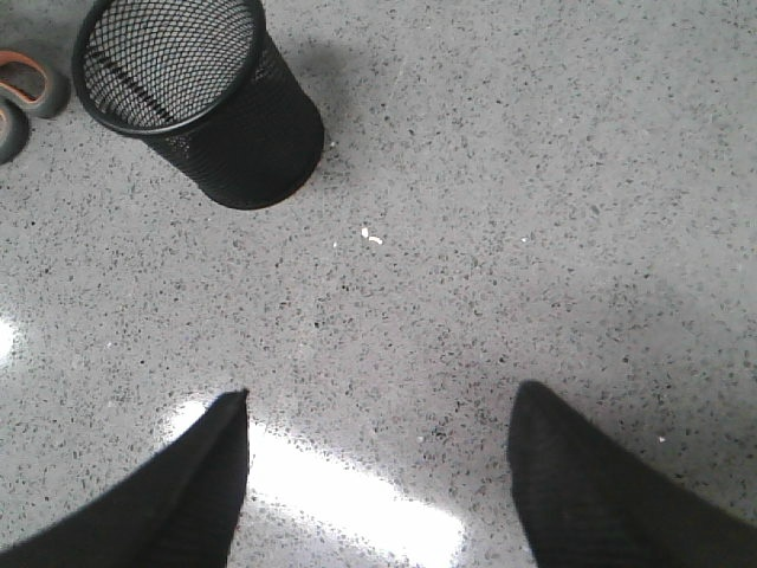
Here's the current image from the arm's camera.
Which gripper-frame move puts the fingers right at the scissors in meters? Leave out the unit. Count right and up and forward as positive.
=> [-0.235, 0.041, 0.301]
